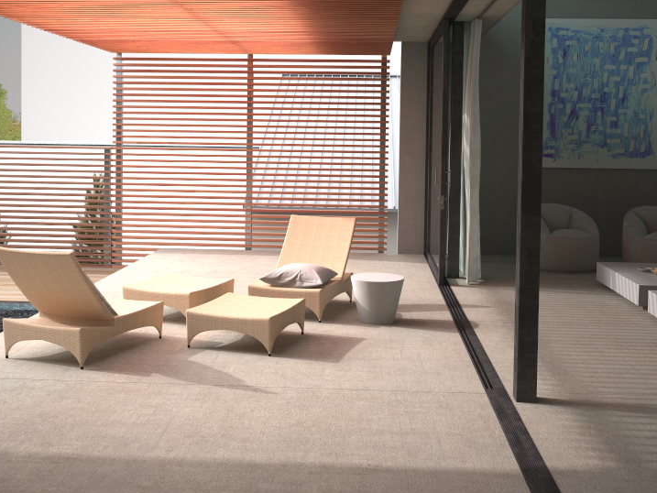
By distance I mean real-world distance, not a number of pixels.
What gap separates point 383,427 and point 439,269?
4.41 meters

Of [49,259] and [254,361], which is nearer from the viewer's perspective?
[49,259]

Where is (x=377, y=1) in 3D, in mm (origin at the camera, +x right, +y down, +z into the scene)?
(417, -2059, 6649)

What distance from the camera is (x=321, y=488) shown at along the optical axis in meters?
3.88

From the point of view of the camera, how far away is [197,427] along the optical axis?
4638 mm

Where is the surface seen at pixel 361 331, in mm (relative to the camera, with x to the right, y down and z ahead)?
(277, 705, 6916)

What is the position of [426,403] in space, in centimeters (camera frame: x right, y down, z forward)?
(60, 96, 510)

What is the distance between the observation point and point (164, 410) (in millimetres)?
4895

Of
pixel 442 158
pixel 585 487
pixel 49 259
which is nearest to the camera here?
pixel 585 487

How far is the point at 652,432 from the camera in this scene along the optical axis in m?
4.61

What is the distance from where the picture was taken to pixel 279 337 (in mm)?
6659

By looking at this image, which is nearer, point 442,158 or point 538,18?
point 538,18

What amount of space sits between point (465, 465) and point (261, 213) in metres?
10.8

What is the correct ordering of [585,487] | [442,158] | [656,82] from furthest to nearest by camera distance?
[656,82] → [442,158] → [585,487]

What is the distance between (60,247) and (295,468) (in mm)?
8587

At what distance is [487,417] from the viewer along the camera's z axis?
4.87 metres

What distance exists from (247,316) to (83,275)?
4.05 feet

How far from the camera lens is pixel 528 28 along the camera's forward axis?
478 centimetres

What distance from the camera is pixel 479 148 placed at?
29.3 ft

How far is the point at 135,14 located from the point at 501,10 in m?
3.72

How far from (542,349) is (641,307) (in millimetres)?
2070

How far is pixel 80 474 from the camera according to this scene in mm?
3999
